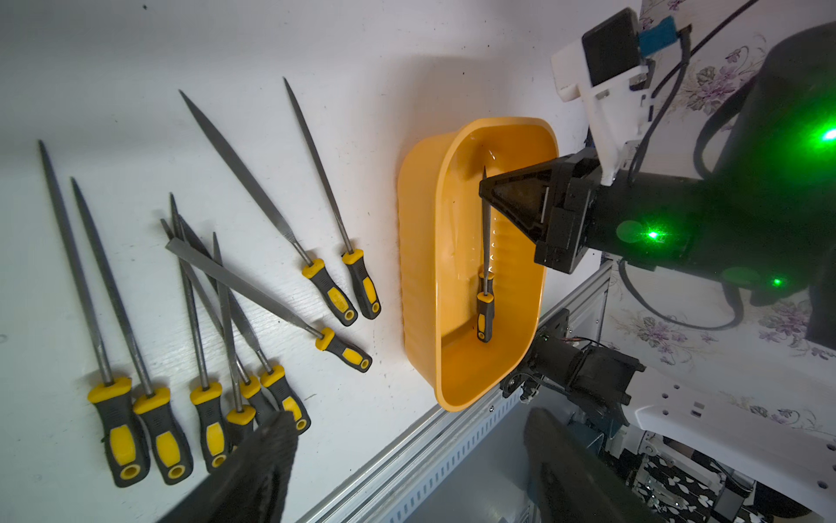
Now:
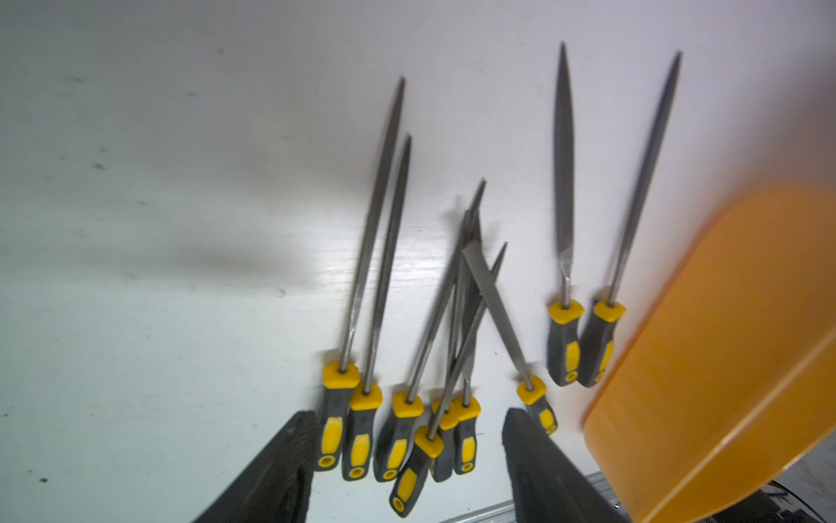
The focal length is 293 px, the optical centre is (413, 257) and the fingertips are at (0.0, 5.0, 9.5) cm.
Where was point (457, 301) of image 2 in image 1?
[204, 291]
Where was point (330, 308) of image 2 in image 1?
[70, 334]
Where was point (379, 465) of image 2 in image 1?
[204, 457]
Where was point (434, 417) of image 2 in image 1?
[235, 392]
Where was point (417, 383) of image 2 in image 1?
[207, 370]
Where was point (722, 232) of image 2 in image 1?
[402, 178]
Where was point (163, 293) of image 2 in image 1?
out of view
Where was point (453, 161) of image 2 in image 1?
[131, 187]
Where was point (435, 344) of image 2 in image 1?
[207, 333]
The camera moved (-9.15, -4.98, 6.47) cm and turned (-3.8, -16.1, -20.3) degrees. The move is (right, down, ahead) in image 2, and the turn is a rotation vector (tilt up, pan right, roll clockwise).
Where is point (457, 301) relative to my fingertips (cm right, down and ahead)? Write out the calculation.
Same point in image 1: (204, 291)
Lens distortion: small
Corrected for the turn = (204, 291) rotated by (3.8, 16.1, 20.3) degrees = (312, 217)
Shift in x = 312 - 457 = -145 px
Pixels from centre = 312 - 413 = -101 px
Depth = (focal length × move right - pixels from centre × move ahead) / shift = (293 × (-9.15) - (-101) × 6.47) / (-145) = (-2680.95 - (-653.47)) / (-145) = -2027.48 / (-145) = 14.0 cm
Right of the camera = (x - centre x) × depth / focal length = (457 - 413) × 14.0 / 293 = 2.1 cm
Down from the camera = (y - centre y) × depth / focal length = (301 - 257) × 14.0 / 293 = 2.1 cm
From the fingertips = (right, down, depth) - fingertips = (2.1, 2.1, 14.0) - (0.0, 5.0, 9.5) = (2.1, -2.9, 4.5) cm
Would closing now pinch that exact spot? no
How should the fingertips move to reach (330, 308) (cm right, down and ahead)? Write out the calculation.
Same point in image 1: (70, 334)
Lens distortion: small
Corrected for the turn = (70, 334) rotated by (3.8, 16.1, 20.3) degrees = (219, 216)
Shift in x = 219 - 330 = -111 px
Pixels from centre = 219 - 413 = -194 px
Depth = (focal length × move right - pixels from centre × move ahead) / shift = (293 × (-9.15) - (-194) × 6.47) / (-111) = (-2680.95 - (-1255.18)) / (-111) = -1425.77 / (-111) = 12.8 cm
Right of the camera = (x - centre x) × depth / focal length = (330 - 413) × 12.8 / 293 = -3.6 cm
Down from the camera = (y - centre y) × depth / focal length = (308 - 257) × 12.8 / 293 = 2.2 cm
From the fingertips = (right, down, depth) - fingertips = (-3.6, 2.2, 12.8) - (0.0, 5.0, 9.5) = (-3.6, -2.8, 3.3) cm
Would closing now pinch that exact spot? no
